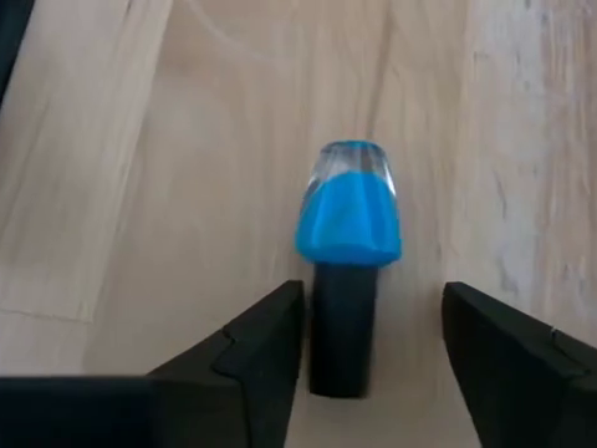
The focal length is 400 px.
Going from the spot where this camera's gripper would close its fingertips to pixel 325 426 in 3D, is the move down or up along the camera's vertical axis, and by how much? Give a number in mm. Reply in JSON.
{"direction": "down", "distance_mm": 28}

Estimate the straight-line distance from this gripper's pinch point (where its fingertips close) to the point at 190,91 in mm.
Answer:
75

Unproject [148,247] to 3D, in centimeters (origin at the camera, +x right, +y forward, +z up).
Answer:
(-3.8, 10.7, -0.6)

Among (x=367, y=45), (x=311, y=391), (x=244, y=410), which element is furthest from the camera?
(x=367, y=45)

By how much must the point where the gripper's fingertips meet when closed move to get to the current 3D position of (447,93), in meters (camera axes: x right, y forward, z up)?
(0.021, 0.000, 0.055)

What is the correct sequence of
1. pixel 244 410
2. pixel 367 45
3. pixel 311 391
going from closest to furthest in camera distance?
pixel 244 410
pixel 311 391
pixel 367 45

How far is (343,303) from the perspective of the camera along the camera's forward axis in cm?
9.0

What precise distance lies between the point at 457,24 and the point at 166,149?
0.09 metres

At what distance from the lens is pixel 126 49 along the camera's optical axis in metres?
0.12

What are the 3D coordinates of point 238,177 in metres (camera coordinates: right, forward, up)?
(-0.015, 0.104, 0.012)

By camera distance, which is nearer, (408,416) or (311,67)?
(408,416)

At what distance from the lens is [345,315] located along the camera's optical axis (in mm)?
89

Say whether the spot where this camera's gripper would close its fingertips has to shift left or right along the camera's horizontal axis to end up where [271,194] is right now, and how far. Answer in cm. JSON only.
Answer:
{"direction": "left", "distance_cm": 2.6}

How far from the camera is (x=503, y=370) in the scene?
71mm

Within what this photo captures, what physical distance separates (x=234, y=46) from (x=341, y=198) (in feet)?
0.20

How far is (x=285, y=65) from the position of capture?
0.12 meters

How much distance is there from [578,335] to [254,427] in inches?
3.20

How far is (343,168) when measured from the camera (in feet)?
0.30

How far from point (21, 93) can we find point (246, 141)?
0.07m

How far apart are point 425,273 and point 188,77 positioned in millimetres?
84

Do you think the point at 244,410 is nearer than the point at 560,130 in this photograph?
Yes

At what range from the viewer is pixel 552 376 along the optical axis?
5.8 centimetres

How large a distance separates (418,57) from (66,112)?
0.327 feet

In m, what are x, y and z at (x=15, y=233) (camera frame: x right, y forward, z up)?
(-0.074, 0.111, -0.002)

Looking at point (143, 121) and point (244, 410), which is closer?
point (244, 410)

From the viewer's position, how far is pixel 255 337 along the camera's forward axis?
0.07 metres

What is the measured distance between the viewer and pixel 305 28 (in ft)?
0.38
